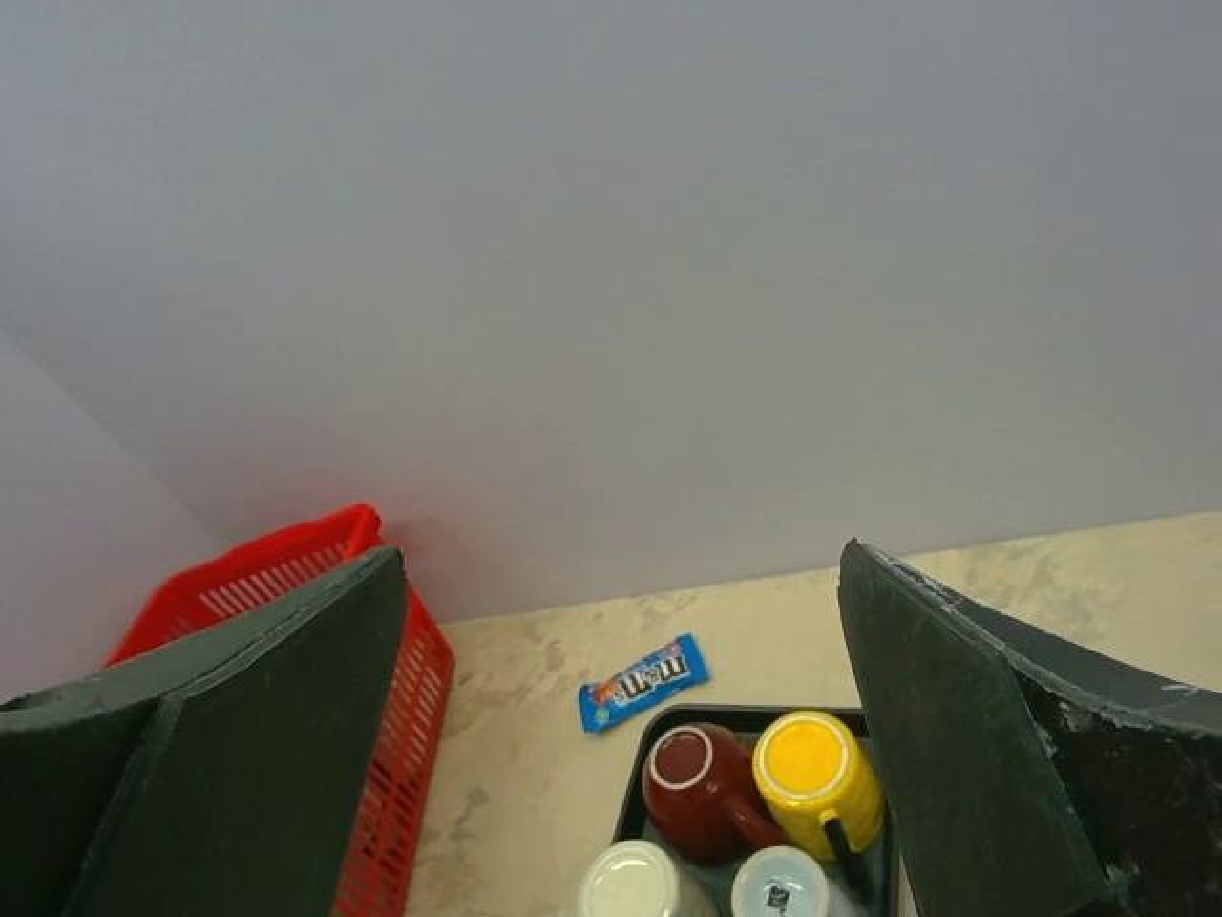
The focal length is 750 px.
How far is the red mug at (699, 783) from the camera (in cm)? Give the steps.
Real size ≈ 11.6 cm
Edges: (676, 727), (732, 861)
Size in pixels = √((732 - 676)² + (861 - 727)²) = 145 px
Distance = focal length · real size / size in pixels = 750 · 11.6 / 145 = 60.0 cm
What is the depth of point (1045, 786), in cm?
7.5
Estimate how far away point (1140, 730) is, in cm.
6.1
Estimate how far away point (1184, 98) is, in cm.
47.7
